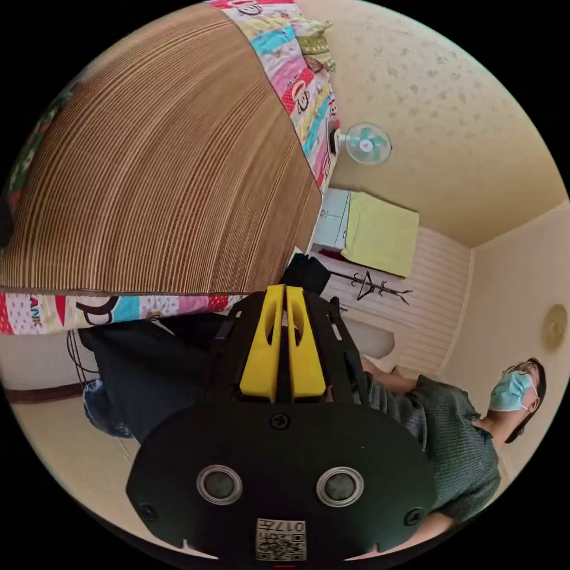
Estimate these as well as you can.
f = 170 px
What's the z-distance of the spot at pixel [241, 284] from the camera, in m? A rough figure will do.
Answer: 0.67 m.
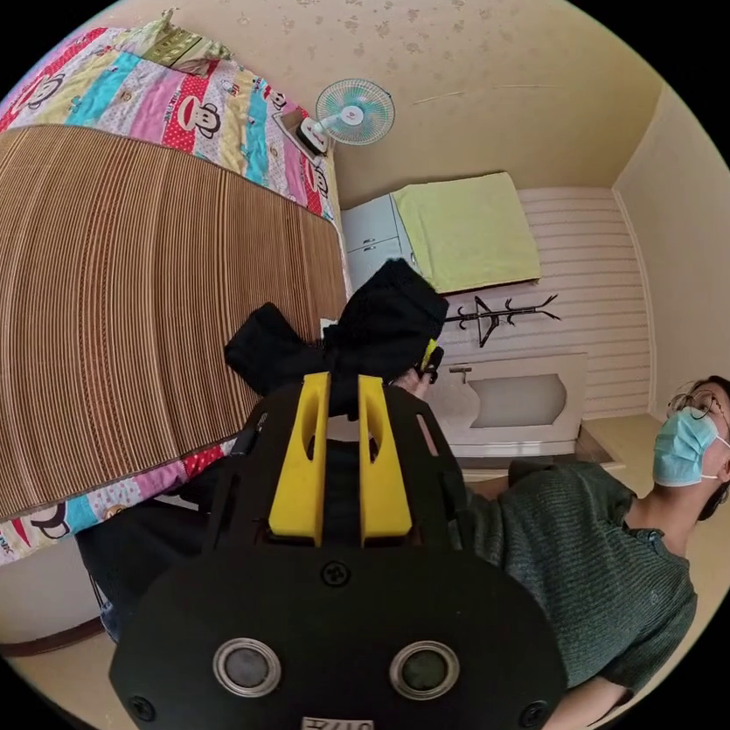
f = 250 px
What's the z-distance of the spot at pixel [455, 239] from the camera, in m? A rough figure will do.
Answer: 1.85 m.
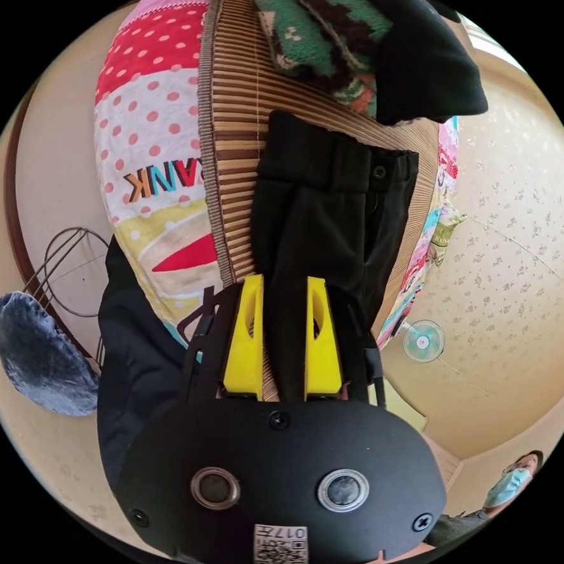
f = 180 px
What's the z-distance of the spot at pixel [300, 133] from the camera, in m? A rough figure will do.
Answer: 0.14 m.
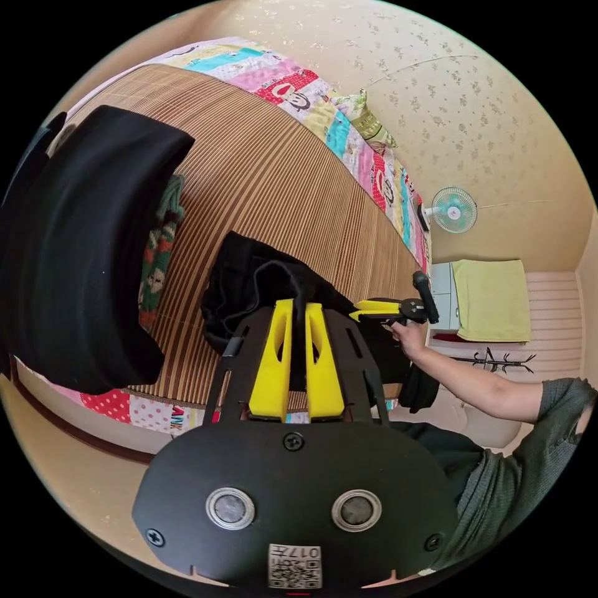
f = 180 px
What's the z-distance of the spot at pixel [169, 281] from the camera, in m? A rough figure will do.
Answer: 0.25 m.
